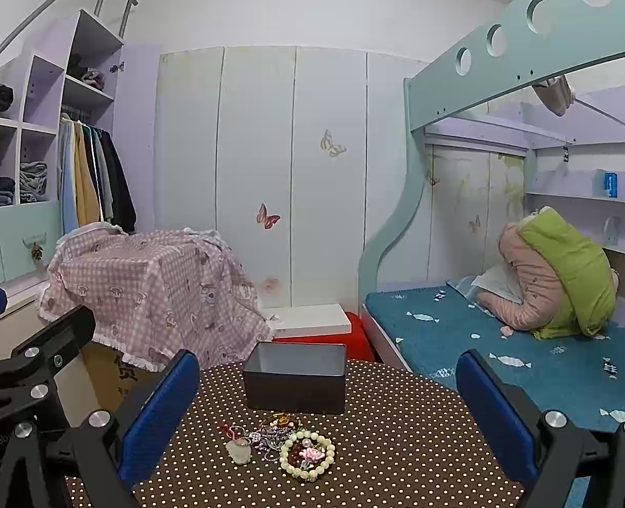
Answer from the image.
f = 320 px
1. Looking at this photo, would you say the point at (567, 205) is nearer to the camera than the pale pendant seen at (238, 451)?
no
2. Compute the norm of the vector from the point at (224, 393) to the open dark box seen at (295, 376).
approximately 144 mm
3. Between the point at (301, 17) and the round brown polka-dot table seen at (379, 494), what's the distance?
approximately 2023 mm
4. For this image, determine the depth of the point at (224, 393).
approximately 459 mm
